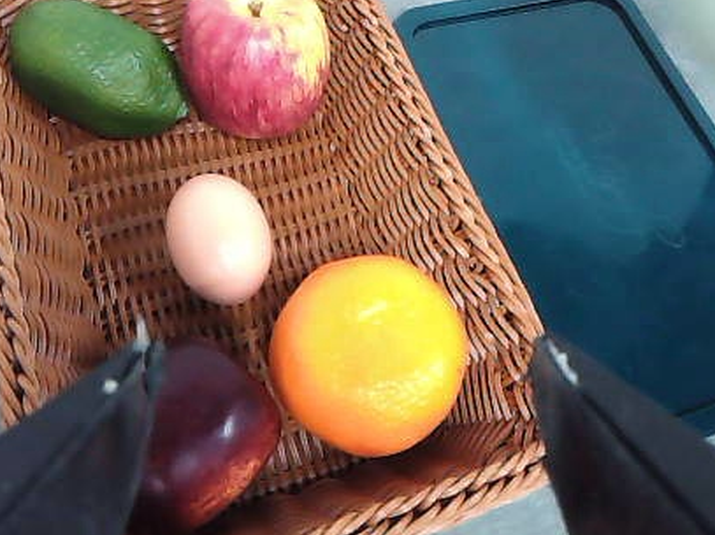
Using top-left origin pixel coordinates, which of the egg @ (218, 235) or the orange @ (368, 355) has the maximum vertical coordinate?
The orange
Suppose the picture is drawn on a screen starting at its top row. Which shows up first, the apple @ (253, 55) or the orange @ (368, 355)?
The apple
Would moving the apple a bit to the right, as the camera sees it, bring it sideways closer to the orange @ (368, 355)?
Yes
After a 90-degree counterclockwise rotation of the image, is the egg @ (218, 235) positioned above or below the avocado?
Above
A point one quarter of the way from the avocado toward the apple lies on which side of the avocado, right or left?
Right
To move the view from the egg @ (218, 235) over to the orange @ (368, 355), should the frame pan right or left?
Right
